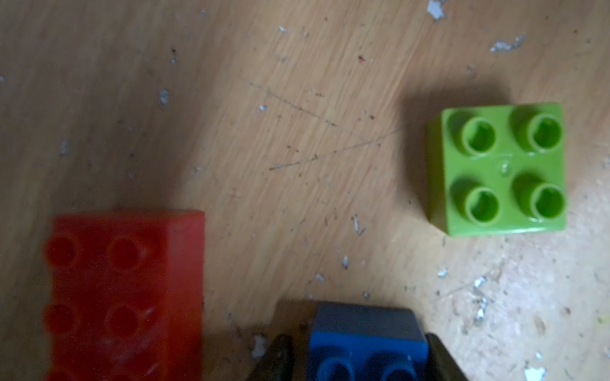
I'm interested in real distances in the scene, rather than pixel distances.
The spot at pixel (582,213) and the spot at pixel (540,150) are 38 mm apart.
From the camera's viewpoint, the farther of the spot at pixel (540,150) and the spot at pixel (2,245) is the spot at pixel (2,245).
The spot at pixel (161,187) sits 102 mm from the camera.
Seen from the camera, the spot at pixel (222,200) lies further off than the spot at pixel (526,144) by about 33 mm.
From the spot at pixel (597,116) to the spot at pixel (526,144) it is 41 mm.
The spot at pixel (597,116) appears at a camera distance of 80 mm.
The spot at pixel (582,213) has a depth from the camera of 83 mm.
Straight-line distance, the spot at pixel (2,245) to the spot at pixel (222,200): 71 mm.
